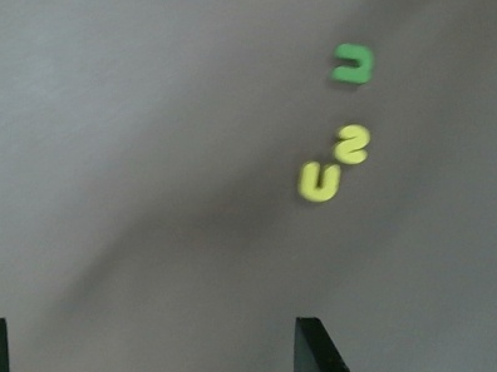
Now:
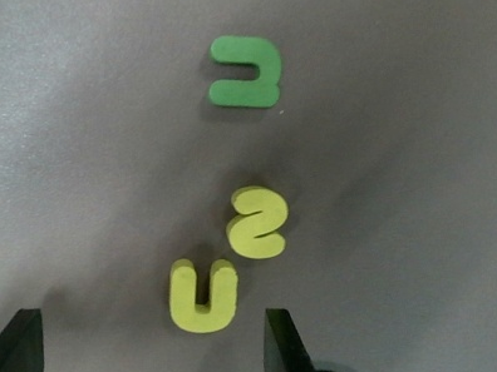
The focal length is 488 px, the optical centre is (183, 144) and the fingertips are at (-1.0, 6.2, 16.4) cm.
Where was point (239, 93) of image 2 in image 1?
[348, 74]
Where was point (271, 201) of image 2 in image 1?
[361, 131]
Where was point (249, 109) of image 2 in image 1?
[352, 83]
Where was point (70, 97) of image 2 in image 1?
[240, 71]
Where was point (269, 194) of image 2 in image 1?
[360, 128]
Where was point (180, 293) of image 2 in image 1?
[307, 178]
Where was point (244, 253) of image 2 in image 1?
[342, 160]
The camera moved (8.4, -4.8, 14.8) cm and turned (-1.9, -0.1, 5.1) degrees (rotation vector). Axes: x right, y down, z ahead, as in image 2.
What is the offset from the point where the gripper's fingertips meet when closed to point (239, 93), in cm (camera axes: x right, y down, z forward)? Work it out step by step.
In image 1: (348, 74)
Lens distortion: small
Without the rotation = (348, 74) rotated by (1.9, 0.1, -5.1) degrees = (342, 43)
Shift in x = 342 − 239 = 103 px
Pixels from centre = 342 − 183 = 159 px
Depth = (focal length × move right − pixels from centre × move ahead) / shift = (488 × 8.4 − 159 × 14.8) / 103 = (4099.2 − 2353.2) / 103 = 1746 / 103 = 17.0 cm
Right of the camera = (x − centre x) × depth / focal length = (239 − 183) × 17.0 / 488 = 2.0 cm
Down from the camera = (y − centre y) × depth / focal length = (93 − 144) × 17.0 / 488 = -1.8 cm
From the fingertips = (right, down, depth) − fingertips = (2.0, -1.8, 17.0) − (-1.0, 6.2, 16.4) = (3.0, -8.0, 0.6) cm
Would closing now pinch that exact spot? no
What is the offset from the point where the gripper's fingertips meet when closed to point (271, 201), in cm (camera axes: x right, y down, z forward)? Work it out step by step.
In image 1: (361, 131)
Lens distortion: small
Without the rotation = (361, 131) rotated by (1.9, 0.1, -5.1) degrees = (360, 99)
Shift in y = 99 − 201 = -102 px
Pixels from centre = 99 − 144 = -45 px
Depth = (focal length × move down − pixels from centre × move ahead) / shift = (488 × (-4.8) − (-45) × 14.8) / (-102) = (-2342.4 − (-666)) / (-102) = -1676.4 / (-102) = 16.4 cm
Right of the camera = (x − centre x) × depth / focal length = (271 − 183) × 16.4 / 488 = 3.0 cm
Down from the camera = (y − centre y) × depth / focal length = (201 − 144) × 16.4 / 488 = 1.9 cm
From the fingertips = (right, down, depth) − fingertips = (3.0, 1.9, 16.4) − (-1.0, 6.2, 16.4) = (4.0, -4.3, 0.0) cm
Would closing now pinch that exact spot? no
